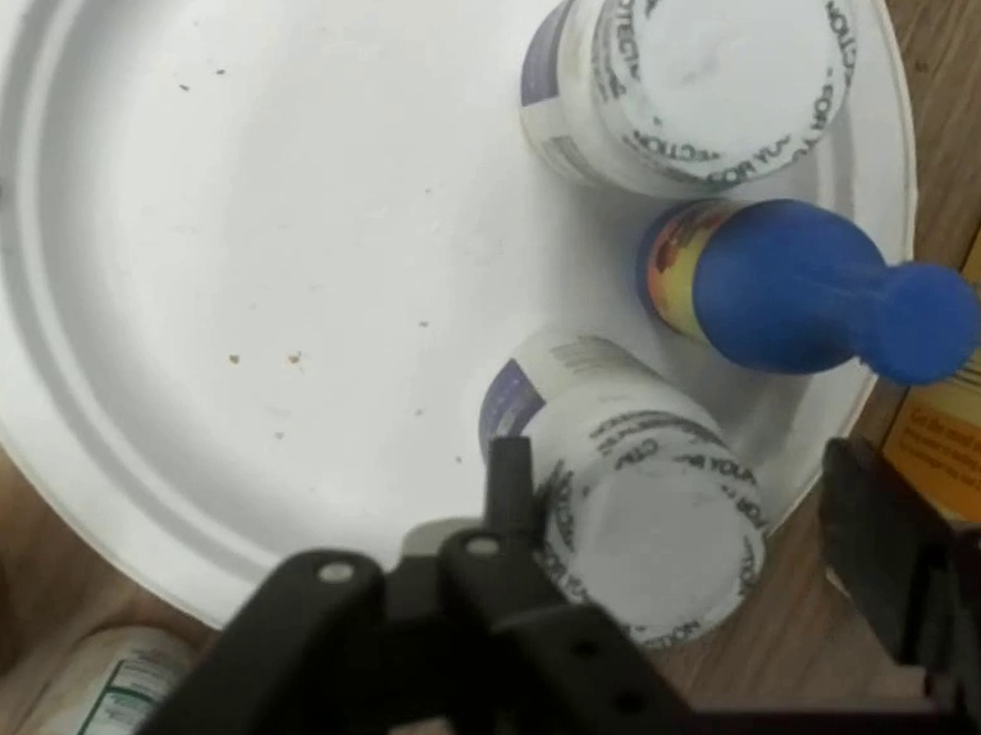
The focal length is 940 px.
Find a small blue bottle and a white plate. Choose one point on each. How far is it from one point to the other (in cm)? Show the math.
Small blue bottle: at (766, 277), depth ≈ 15.9 cm
White plate: at (236, 181), depth ≈ 21.7 cm
Offset in the image plane ≈ 11.0 cm
Depth offset = 21.7 - 15.9 = 5.8 cm
Distance = sqrt(offset in the image plane^2 + depth offset^2) = sqrt(11.0^2 + 5.8^2) = 12.4 cm
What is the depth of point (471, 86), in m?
0.220
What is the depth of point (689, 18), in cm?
14.2
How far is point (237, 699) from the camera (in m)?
0.094
